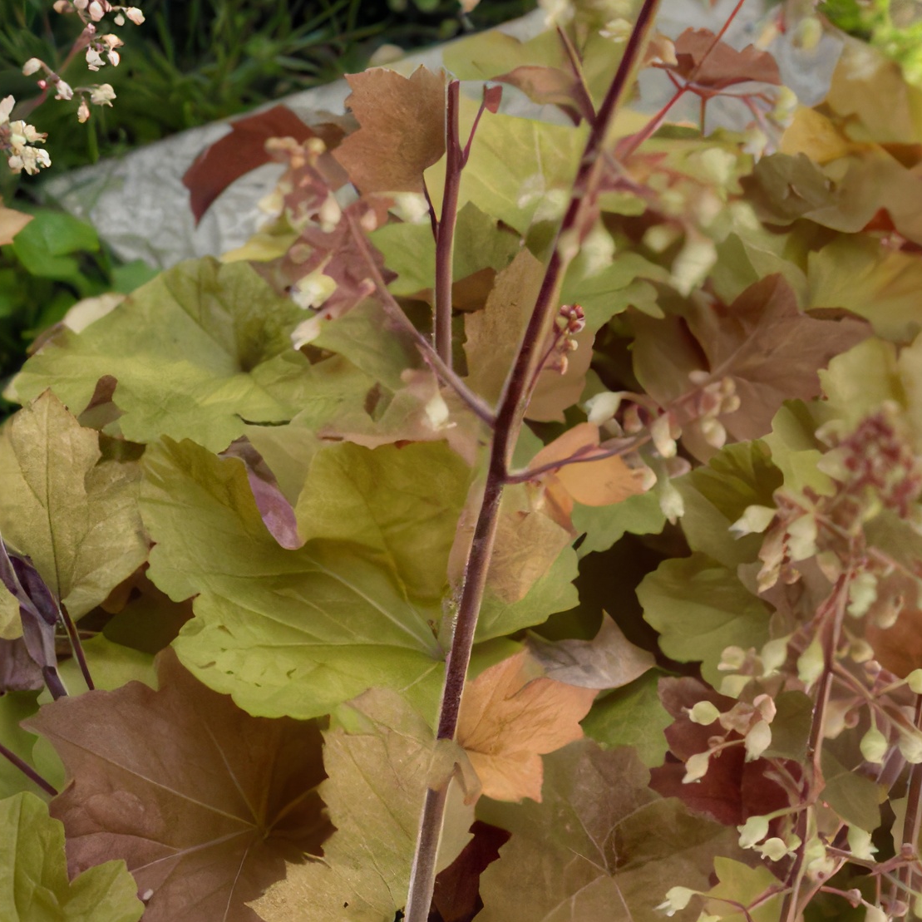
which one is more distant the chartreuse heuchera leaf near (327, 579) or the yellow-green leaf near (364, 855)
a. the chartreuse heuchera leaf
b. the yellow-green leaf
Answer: a. the chartreuse heuchera leaf
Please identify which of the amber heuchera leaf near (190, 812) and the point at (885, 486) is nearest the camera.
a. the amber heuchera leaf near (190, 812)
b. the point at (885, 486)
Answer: b. the point at (885, 486)
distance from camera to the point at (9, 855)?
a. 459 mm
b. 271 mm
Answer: a. 459 mm
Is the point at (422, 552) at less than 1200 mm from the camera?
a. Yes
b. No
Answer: a. Yes
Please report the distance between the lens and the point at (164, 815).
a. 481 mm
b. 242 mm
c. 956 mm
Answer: a. 481 mm
